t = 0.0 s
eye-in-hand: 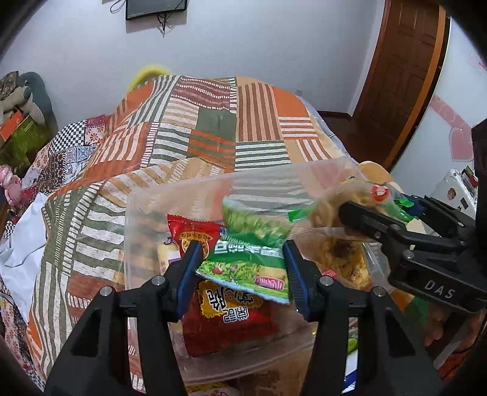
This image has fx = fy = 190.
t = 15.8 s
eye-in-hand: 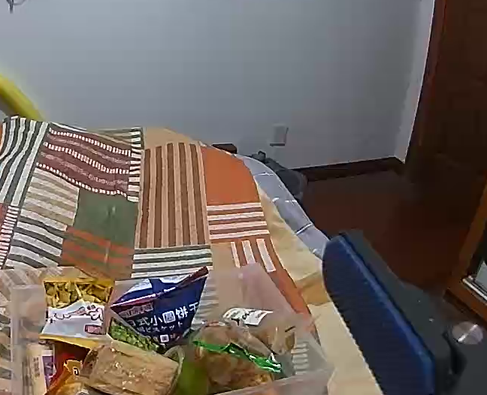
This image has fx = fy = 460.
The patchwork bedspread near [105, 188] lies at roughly 786 mm from the camera.
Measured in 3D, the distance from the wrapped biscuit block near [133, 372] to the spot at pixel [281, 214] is 590 mm.
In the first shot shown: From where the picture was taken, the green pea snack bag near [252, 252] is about 106 mm away.
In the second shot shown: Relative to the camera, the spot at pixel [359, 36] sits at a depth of 2072 mm.
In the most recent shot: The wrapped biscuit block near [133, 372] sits 298 mm from the camera.
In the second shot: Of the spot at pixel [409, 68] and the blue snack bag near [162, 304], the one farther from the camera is the spot at pixel [409, 68].
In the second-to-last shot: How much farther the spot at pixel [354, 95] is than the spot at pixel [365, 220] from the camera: 1593 mm.
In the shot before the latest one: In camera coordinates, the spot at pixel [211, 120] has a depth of 437 mm.
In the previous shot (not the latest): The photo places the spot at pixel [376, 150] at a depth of 1604 mm.
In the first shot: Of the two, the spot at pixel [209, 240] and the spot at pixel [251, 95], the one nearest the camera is the spot at pixel [209, 240].
